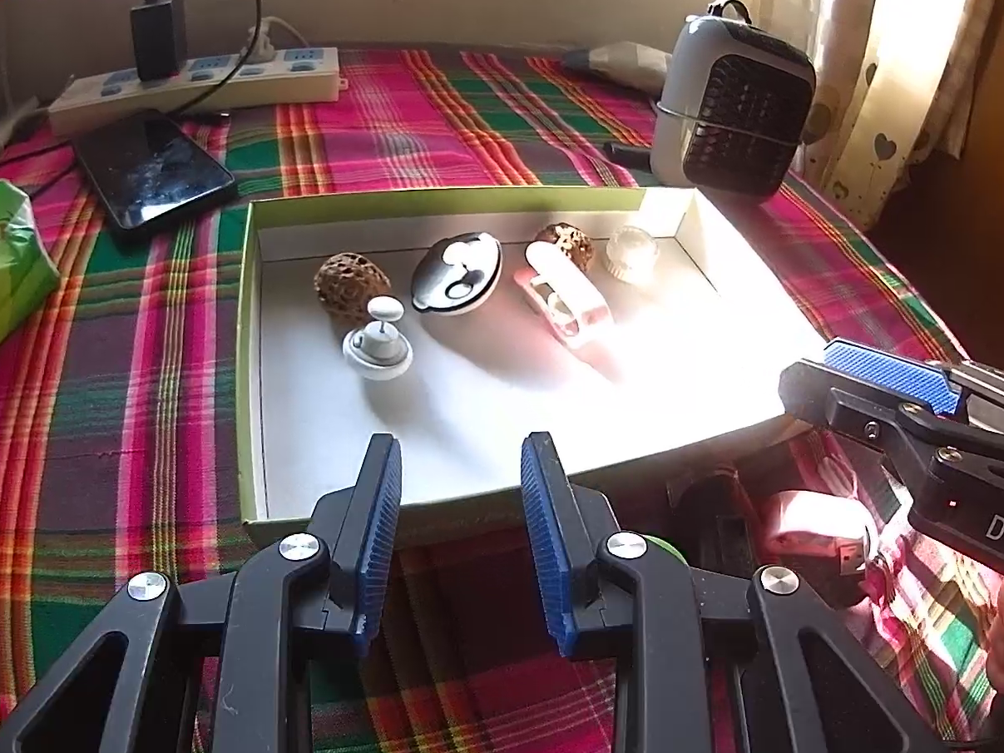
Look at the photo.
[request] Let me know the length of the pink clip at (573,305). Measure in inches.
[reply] 1.9
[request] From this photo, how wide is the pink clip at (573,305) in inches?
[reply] 1.0
